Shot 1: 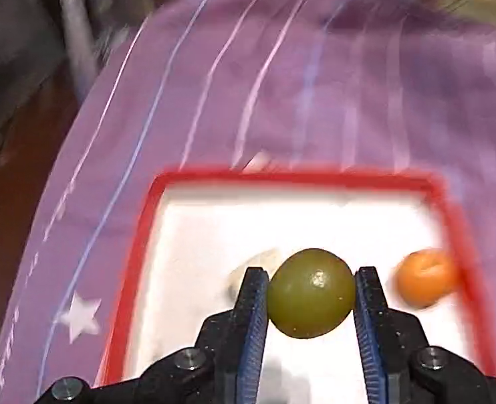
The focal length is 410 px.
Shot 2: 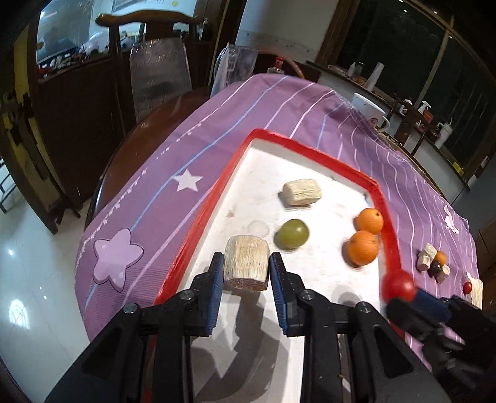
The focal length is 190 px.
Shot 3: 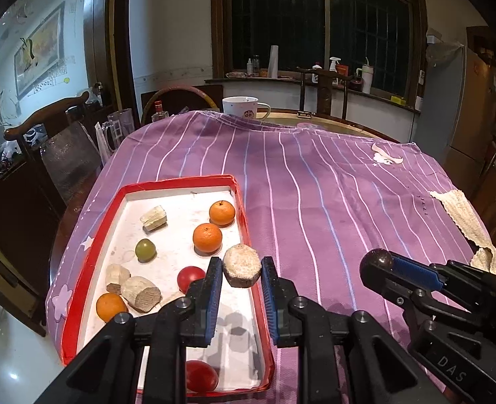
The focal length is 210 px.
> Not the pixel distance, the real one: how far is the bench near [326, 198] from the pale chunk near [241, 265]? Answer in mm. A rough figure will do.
262 mm.
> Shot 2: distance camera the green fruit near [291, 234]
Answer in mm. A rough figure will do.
156 mm.
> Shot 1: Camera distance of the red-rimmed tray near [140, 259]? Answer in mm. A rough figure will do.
243 mm.
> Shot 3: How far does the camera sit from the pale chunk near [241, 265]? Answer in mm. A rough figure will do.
111 mm.
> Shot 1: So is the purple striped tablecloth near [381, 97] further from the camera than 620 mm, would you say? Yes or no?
No.
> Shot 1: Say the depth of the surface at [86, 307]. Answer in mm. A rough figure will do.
248 mm.
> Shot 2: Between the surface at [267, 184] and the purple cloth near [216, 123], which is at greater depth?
The purple cloth near [216, 123].
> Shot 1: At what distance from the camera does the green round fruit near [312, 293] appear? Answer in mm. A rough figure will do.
106 mm.
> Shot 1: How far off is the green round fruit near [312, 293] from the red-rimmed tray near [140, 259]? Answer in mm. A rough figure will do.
161 mm.
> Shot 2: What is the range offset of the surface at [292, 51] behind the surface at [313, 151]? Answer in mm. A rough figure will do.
984 mm.
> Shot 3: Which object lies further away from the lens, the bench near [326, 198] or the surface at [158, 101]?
The surface at [158, 101].
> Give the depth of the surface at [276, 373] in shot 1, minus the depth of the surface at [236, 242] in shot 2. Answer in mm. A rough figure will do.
102 mm.
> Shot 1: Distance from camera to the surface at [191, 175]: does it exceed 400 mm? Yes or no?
No.
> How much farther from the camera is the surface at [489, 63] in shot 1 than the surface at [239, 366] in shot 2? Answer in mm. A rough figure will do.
315 mm.
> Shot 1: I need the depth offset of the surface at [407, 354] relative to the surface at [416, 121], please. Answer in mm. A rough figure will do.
-258 mm.
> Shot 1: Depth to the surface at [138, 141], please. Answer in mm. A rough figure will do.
327 mm.
